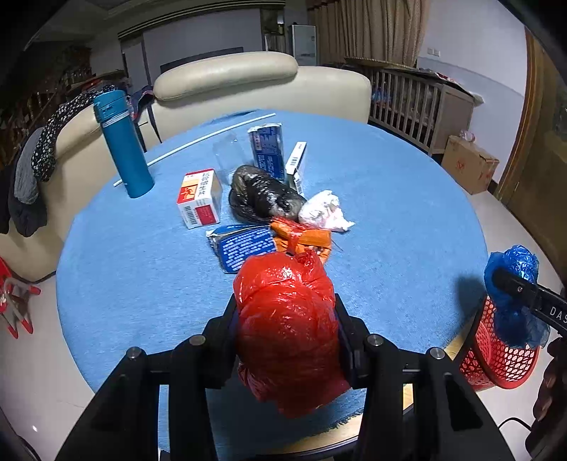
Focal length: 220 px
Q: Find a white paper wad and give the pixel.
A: x=324, y=211
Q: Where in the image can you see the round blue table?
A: x=389, y=220
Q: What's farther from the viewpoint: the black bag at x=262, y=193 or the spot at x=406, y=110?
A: The spot at x=406, y=110
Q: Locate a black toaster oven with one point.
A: No black toaster oven in this image
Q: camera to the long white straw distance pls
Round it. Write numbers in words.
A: Fifty-two centimetres
